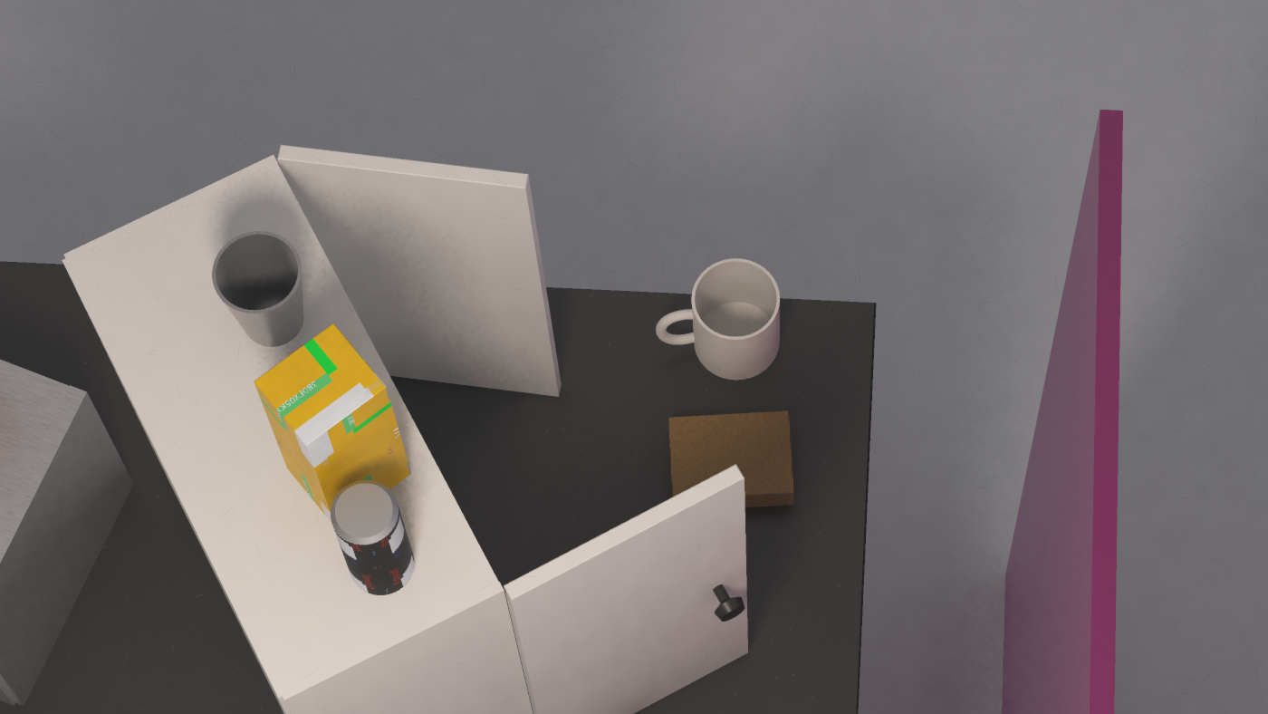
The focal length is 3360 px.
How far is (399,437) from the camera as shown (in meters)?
2.666

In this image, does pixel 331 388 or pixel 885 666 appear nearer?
pixel 331 388

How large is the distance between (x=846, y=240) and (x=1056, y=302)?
0.277 meters

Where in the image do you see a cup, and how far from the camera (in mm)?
(262,286), 2797 mm

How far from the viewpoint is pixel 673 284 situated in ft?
13.941

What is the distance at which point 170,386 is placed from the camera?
9.132 ft

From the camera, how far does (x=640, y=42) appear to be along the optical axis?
438.1 centimetres

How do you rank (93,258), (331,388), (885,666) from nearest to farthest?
(331,388) < (93,258) < (885,666)

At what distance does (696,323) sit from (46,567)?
65.4cm

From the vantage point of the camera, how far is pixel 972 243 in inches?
167.54

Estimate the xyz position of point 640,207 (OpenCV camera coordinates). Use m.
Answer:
(0.009, -0.191, 4.292)

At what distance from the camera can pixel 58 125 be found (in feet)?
14.330

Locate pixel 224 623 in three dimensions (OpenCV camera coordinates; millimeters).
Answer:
(-392, 255, 3213)

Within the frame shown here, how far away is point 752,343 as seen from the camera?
320.9cm

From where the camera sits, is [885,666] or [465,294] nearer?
[465,294]

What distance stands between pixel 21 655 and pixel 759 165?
148.2 centimetres

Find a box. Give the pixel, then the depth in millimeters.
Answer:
[332, 419], 2558 millimeters

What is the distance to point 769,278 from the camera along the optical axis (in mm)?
3218

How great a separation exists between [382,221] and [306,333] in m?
0.190
